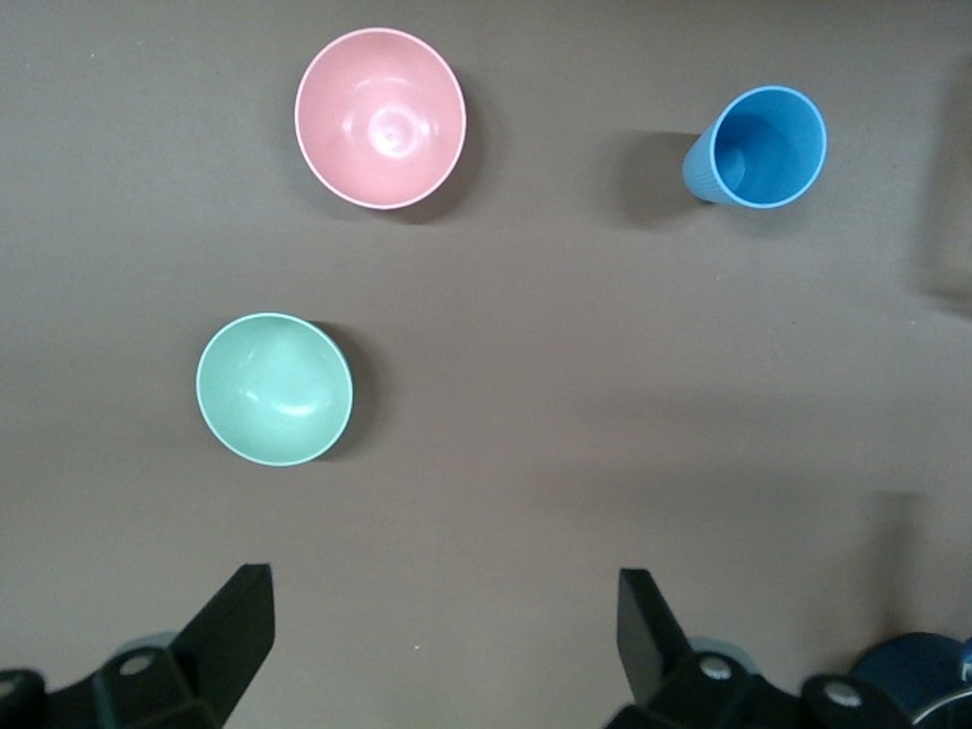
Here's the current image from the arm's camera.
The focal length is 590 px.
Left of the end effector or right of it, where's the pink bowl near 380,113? Pretty sure it's left.
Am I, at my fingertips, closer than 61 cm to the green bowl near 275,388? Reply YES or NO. YES
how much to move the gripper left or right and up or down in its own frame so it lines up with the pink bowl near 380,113 Move 7.9 cm to the left and 23.5 cm up.
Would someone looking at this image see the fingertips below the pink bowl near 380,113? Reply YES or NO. YES.
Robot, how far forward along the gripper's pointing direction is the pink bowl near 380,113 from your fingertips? Roughly 36.5 cm.
